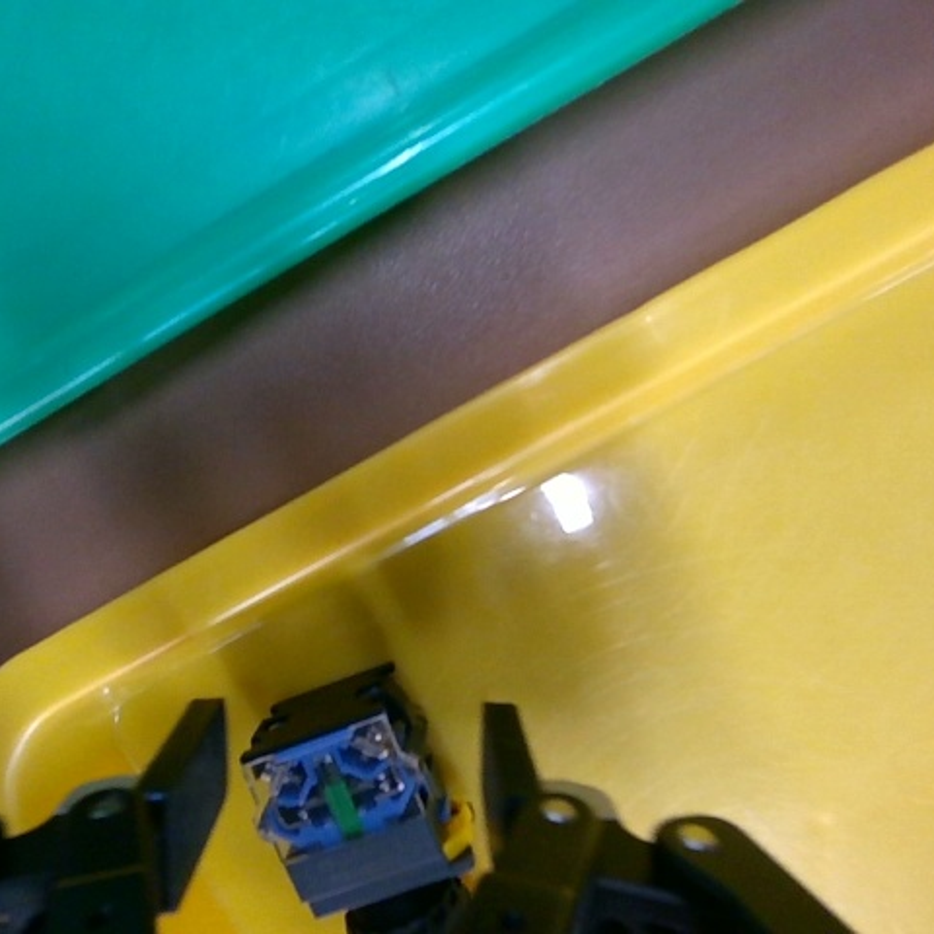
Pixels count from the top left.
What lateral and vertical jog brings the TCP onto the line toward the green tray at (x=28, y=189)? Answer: left: 7.3 cm / up: 12.1 cm
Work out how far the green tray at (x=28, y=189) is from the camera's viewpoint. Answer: 16.5 cm
